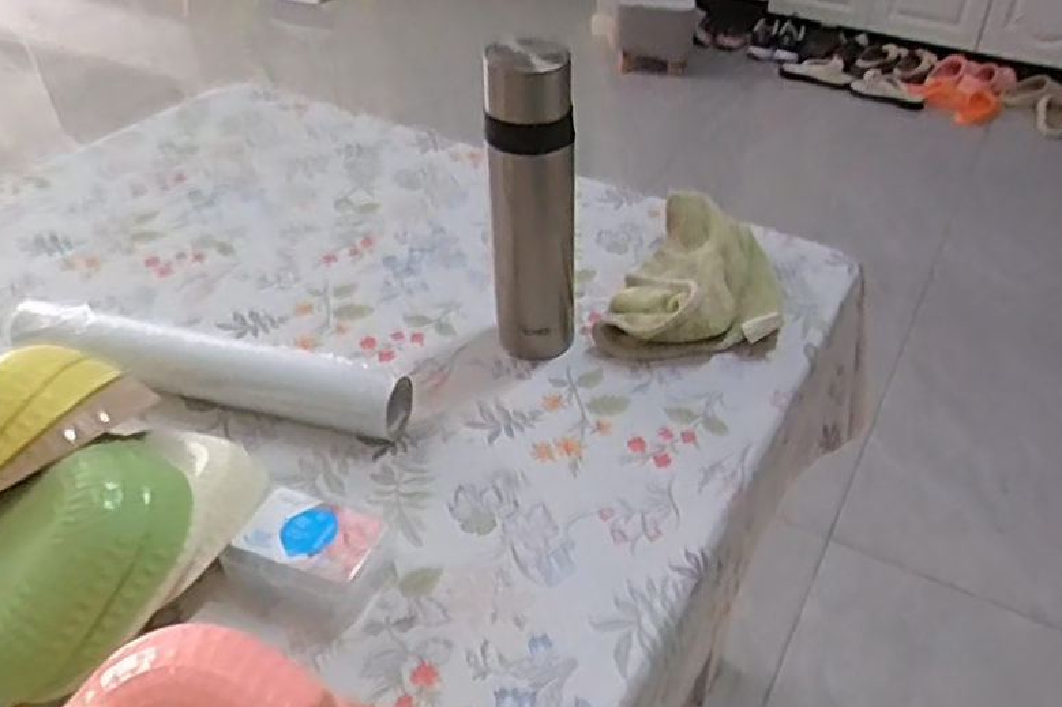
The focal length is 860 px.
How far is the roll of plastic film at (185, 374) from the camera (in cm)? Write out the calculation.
Endpoints: (10, 320), (412, 409)
Physical size ~ 30.0 cm
Size in pixels = sqrt((412 - 10)**2 + (409 - 320)**2) = 412 px
Depth = focal length * physical size / size in pixels = 860 * 30.0 / 412 = 62.6 cm
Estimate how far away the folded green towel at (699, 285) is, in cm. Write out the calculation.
Endpoints: (593, 326), (781, 325)
Physical size ~ 16.5 cm
Size in pixels = sqrt((781 - 593)**2 + (326 - 325)**2) = 188 px
Depth = focal length * physical size / size in pixels = 860 * 16.5 / 188 = 75.5 cm
